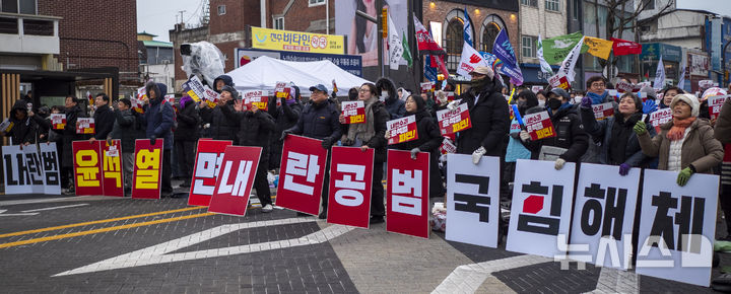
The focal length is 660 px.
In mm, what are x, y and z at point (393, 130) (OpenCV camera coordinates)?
(332, -199, 7883)

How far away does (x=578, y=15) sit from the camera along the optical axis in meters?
44.5

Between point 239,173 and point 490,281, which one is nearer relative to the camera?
point 490,281

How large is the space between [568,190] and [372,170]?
2.47 metres

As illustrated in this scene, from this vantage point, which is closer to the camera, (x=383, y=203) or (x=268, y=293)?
(x=268, y=293)

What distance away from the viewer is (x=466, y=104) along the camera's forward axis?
723 cm

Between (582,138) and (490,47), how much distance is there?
101 feet

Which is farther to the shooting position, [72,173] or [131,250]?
[72,173]

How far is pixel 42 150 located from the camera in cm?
1212

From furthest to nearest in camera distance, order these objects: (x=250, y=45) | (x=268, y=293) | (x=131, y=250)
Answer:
(x=250, y=45), (x=131, y=250), (x=268, y=293)

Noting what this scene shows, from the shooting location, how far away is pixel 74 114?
12203 millimetres

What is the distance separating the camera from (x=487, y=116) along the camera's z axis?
7.33m

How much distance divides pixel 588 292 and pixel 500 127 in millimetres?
2369

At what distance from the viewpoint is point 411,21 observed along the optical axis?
32.9 meters

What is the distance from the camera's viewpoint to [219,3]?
46031mm

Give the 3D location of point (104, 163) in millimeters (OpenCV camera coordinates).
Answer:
(-4520, 290, 11445)

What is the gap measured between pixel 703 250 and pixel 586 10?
142 feet

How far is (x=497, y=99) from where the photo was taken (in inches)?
287

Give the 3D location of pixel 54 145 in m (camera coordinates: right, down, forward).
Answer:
(-5.66, -0.03, 12.04)

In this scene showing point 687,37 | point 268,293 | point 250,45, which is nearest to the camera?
point 268,293

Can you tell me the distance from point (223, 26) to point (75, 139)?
115 feet

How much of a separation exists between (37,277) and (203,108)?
650 centimetres

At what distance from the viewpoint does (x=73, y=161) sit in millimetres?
11648
